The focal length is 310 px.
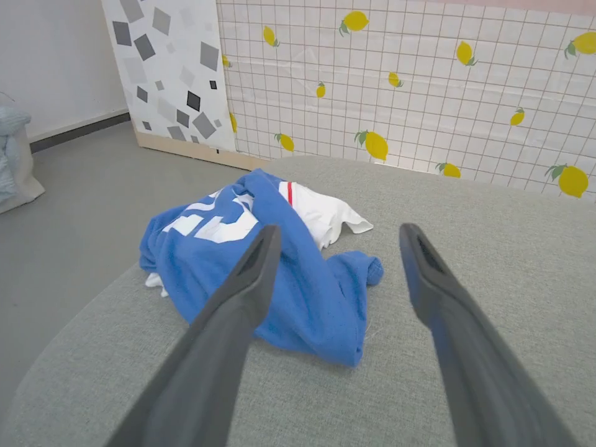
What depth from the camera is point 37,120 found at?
135.6 centimetres

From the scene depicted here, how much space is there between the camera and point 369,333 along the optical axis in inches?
8.99

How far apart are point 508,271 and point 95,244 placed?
983 millimetres

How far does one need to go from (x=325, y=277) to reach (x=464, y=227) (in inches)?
7.66

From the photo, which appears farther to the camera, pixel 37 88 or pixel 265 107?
pixel 37 88

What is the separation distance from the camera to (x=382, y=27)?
0.749 metres

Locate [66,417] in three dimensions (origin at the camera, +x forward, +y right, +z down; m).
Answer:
(0.216, -0.156, 0.131)

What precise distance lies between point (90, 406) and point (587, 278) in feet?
1.358

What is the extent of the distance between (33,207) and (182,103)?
0.597m

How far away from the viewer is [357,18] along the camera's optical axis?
76.3 cm

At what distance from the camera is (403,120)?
850 millimetres

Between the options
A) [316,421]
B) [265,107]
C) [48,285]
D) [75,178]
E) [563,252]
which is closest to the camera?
[316,421]

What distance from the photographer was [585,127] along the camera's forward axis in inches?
25.98

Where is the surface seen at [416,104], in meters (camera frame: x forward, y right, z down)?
(0.811, 0.327, -0.331)

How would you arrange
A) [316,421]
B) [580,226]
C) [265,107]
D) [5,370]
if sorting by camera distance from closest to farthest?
[316,421], [580,226], [5,370], [265,107]

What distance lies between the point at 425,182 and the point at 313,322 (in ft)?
0.989

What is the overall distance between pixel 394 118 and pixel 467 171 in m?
0.262

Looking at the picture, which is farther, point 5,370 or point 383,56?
point 383,56

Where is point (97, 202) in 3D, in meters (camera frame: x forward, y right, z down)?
(1.064, -0.663, -0.070)

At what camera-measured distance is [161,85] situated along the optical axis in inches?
45.44

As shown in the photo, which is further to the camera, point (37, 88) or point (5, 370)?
point (37, 88)

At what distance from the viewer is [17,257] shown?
85.8 centimetres

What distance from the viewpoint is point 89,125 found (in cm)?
153.8
